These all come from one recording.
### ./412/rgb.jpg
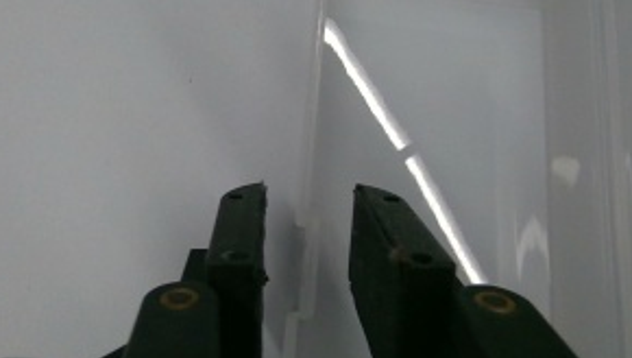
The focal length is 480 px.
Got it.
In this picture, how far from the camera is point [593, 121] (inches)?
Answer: 5.7 inches
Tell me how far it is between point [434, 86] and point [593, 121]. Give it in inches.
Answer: 1.8 inches
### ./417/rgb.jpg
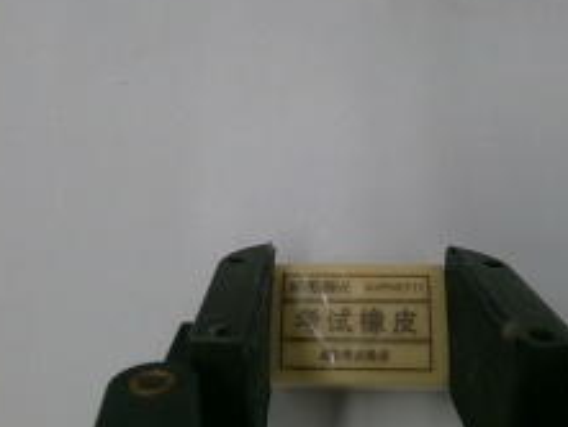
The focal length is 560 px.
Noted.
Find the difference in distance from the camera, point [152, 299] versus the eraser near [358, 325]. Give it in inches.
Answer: 1.5 inches
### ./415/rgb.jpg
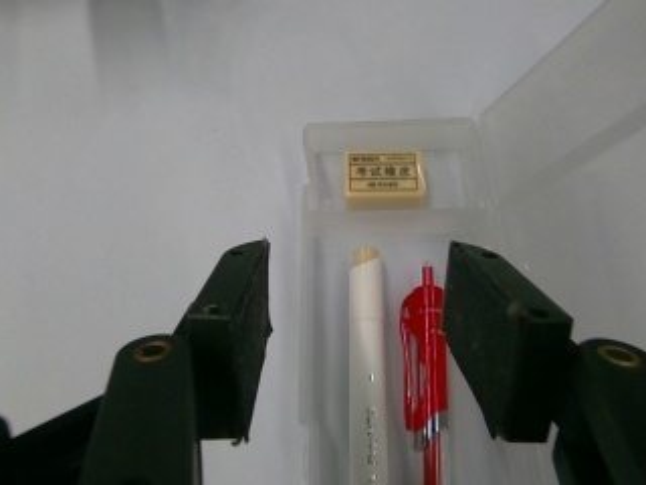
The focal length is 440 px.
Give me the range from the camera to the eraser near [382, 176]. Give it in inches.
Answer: 7.1 inches
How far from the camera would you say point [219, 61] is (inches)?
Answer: 9.0 inches
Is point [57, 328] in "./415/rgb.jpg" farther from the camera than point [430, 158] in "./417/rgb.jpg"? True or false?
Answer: true
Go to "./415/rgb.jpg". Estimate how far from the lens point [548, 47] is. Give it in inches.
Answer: 8.7 inches
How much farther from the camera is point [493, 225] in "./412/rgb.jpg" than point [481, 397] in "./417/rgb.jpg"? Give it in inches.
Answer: 2.3 inches
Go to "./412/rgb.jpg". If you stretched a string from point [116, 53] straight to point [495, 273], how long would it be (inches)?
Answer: 4.7 inches
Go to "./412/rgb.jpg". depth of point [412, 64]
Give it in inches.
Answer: 5.5 inches
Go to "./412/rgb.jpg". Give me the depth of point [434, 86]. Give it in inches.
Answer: 5.5 inches
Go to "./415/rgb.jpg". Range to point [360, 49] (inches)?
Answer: 8.9 inches
